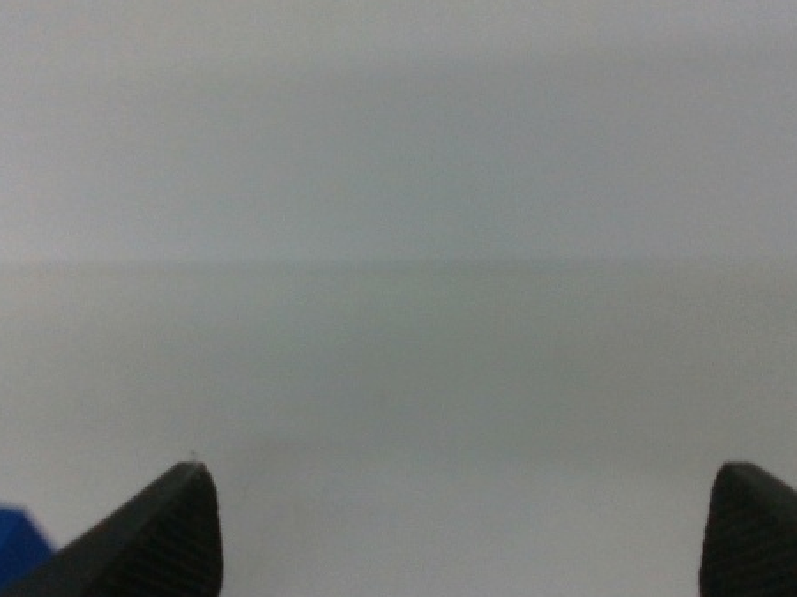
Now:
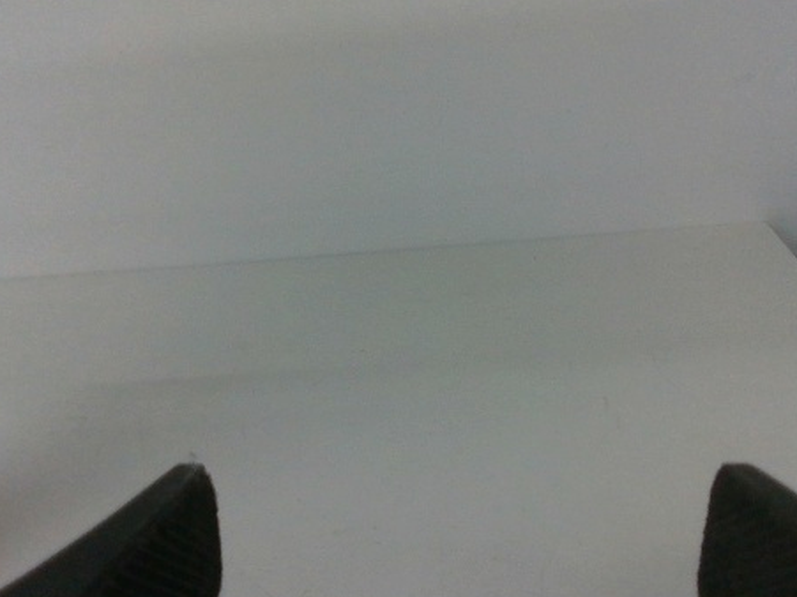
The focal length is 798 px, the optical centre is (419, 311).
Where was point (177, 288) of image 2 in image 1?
[308, 338]
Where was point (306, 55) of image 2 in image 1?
[442, 118]
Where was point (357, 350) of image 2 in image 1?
[488, 447]
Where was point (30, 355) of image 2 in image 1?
[179, 420]
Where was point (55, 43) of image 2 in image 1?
[186, 97]
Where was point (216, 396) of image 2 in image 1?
[355, 496]
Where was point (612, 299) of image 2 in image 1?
[750, 400]
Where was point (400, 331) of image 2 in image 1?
[529, 423]
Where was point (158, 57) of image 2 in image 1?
[289, 114]
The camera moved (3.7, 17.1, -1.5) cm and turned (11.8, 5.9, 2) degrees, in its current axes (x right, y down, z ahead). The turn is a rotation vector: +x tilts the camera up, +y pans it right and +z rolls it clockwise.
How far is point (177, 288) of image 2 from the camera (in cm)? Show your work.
Match in image 1: (308, 338)
Lens distortion: small
Corrected for the turn = (308, 338) rotated by (-11.8, -5.9, -2) degrees = (222, 514)
Shift in y = 514 − 288 = 226 px
Pixels from centre = 514 − 311 = 203 px
Depth = (focal length × move down − pixels from centre × move ahead) / shift = (798 × 17.1 − 203 × (-1.5)) / 226 = (13645.8 − (-304.5)) / 226 = 13950.3 / 226 = 61.7 cm
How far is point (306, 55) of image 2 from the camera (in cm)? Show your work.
Match in image 1: (442, 118)
Lens distortion: small
Corrected for the turn = (442, 118) rotated by (-11.8, -5.9, -2) degrees = (356, 287)
Shift in y = 287 − 55 = 232 px
Pixels from centre = 287 − 311 = -24 px
Depth = (focal length × move down − pixels from centre × move ahead) / shift = (798 × 17.1 − (-24) × (-1.5)) / 232 = (13645.8 − 36) / 232 = 13609.8 / 232 = 58.7 cm
